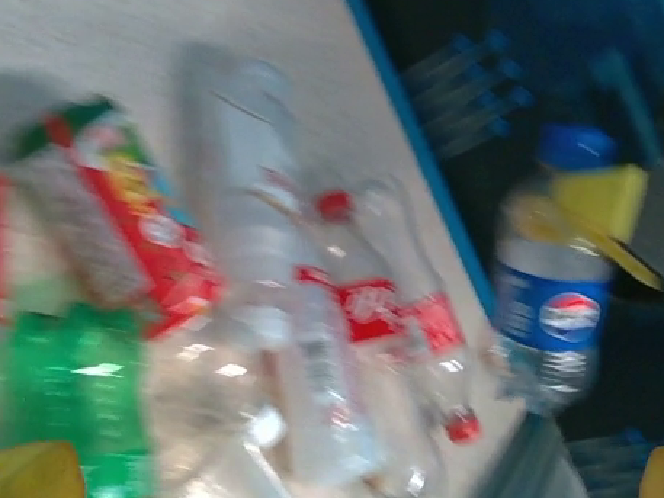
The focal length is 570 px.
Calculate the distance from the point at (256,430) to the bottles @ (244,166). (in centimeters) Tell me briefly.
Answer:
Roughly 16 cm.
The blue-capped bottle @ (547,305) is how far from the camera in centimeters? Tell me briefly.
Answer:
About 29 cm.
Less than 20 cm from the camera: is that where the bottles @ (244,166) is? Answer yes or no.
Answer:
no
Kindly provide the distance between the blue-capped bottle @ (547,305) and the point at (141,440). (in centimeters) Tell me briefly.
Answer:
About 21 cm.
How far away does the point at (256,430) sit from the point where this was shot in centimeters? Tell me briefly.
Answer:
About 31 cm from the camera.
